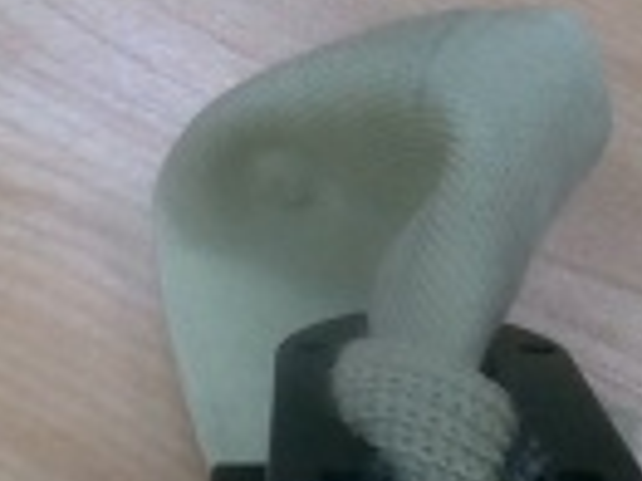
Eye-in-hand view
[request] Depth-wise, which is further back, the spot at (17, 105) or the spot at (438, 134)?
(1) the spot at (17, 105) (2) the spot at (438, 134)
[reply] (1)
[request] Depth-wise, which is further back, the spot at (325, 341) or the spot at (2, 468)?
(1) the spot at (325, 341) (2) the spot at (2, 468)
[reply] (2)
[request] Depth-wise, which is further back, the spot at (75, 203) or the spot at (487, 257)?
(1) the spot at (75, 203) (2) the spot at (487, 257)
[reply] (1)
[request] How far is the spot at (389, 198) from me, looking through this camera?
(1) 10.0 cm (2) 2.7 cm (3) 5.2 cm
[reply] (1)
